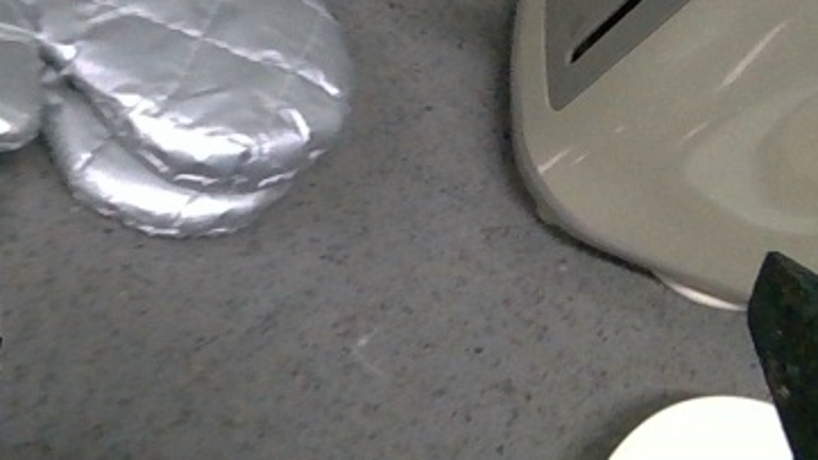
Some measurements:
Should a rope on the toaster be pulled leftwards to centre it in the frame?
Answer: yes
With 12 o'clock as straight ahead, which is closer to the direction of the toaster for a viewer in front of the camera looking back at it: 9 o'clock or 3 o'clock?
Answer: 9 o'clock
